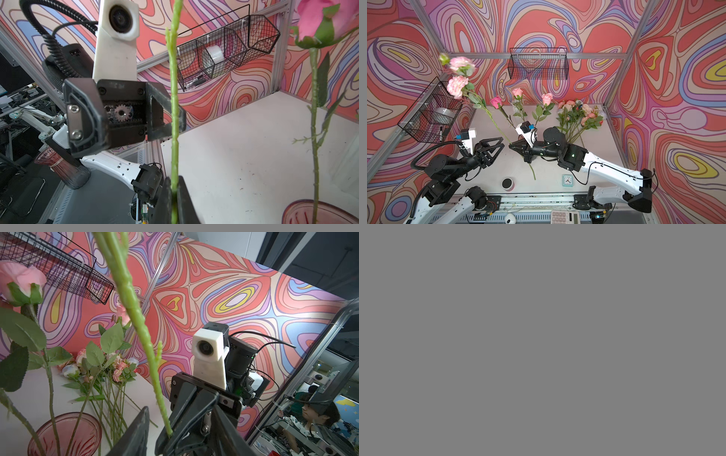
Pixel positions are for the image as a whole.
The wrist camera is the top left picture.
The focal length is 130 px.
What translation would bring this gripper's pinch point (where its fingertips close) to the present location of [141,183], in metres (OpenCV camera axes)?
(-0.089, 0.147, 0.271)

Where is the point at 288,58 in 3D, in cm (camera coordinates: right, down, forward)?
(58.0, -24.8, 62.6)

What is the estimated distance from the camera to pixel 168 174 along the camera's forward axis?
0.520 meters

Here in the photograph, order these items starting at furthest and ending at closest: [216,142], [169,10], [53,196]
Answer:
[53,196] > [216,142] > [169,10]

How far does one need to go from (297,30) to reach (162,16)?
0.444 meters

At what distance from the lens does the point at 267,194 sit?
1.218ft

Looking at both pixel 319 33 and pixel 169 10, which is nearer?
pixel 319 33

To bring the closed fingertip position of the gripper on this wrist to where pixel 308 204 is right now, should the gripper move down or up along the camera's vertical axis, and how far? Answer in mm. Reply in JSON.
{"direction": "down", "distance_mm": 73}

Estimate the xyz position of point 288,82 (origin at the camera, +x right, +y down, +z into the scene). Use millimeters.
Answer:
(616, -146, 664)

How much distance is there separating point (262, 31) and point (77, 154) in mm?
774

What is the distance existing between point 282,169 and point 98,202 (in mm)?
696

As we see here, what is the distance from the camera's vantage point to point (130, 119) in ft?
0.487

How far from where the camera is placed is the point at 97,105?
0.083m

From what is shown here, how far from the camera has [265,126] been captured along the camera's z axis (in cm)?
54.7

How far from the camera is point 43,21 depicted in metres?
0.410

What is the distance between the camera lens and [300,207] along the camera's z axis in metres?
0.180

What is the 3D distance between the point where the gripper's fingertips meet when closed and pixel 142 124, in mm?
77

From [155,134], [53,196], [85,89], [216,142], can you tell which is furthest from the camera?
[53,196]

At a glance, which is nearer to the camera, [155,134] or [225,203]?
[155,134]

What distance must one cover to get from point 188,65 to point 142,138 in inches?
19.32

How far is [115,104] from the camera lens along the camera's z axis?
13.8cm

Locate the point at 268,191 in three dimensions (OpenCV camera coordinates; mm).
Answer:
(289, 223, 374)

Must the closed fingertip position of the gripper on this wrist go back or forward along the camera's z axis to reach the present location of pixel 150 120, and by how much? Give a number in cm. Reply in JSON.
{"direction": "forward", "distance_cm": 5.0}

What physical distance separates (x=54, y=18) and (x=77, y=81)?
0.511 m

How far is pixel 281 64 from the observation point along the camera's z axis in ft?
2.141

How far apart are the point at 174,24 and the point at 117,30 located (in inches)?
3.09

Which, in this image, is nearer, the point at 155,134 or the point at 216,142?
the point at 155,134
